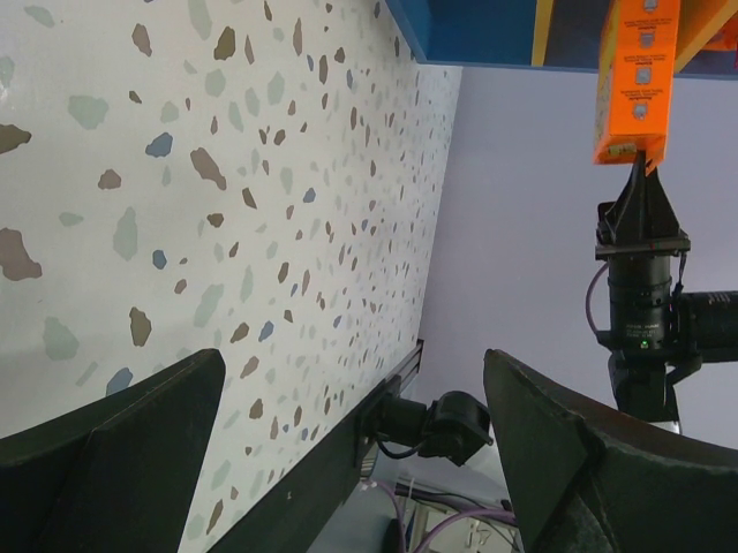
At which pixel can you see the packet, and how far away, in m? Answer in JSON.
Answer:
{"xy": [640, 81], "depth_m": 0.346}

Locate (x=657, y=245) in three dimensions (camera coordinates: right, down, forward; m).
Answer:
(0.262, -0.032, 0.415)

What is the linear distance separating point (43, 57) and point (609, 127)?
0.369 metres

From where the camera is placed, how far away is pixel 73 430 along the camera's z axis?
8.1 centimetres

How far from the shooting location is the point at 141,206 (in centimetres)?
18.4

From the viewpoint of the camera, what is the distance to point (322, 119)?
327 mm

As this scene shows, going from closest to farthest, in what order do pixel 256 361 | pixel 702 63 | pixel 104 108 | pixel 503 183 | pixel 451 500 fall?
pixel 104 108 < pixel 256 361 < pixel 702 63 < pixel 503 183 < pixel 451 500

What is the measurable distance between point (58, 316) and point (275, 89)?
6.68 inches

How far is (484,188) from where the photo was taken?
855 mm

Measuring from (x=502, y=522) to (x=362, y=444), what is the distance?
20.07 inches

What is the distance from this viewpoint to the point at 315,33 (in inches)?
11.53

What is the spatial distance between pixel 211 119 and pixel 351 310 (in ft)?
0.923

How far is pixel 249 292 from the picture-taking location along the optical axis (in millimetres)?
275

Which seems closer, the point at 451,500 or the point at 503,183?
the point at 503,183

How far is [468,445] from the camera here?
1.879ft

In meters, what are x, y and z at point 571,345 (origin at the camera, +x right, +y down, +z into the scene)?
(0.362, 0.121, 0.832)

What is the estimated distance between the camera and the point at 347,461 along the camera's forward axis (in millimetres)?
540

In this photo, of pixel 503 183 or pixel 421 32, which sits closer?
pixel 421 32
